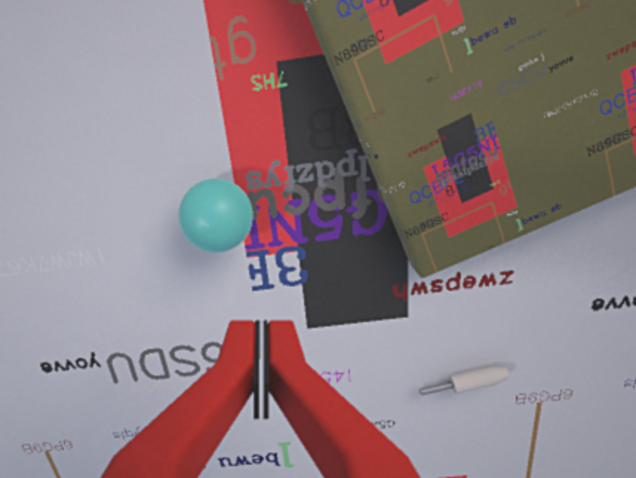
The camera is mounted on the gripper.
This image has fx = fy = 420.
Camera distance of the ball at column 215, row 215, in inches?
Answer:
6.5
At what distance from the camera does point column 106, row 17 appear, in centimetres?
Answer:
16.5
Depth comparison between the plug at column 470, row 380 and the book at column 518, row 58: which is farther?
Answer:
plug
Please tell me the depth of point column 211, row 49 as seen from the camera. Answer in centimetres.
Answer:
17.4
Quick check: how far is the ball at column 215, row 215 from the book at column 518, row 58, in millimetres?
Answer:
128
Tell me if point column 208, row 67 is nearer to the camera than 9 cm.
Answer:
no
